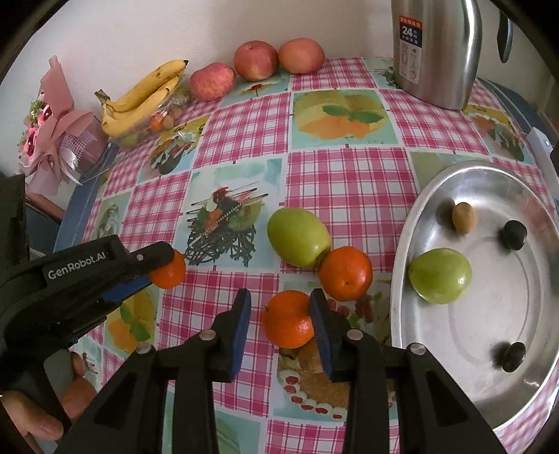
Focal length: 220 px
- camera-to-pixel (160, 339) distance (millimeters): 179
- farther object (pixel (197, 285) | pixel (357, 258)): pixel (197, 285)
- distance camera to pixel (131, 259) (millimeters): 115
- camera-to-pixel (195, 209) distance (millimeters): 222
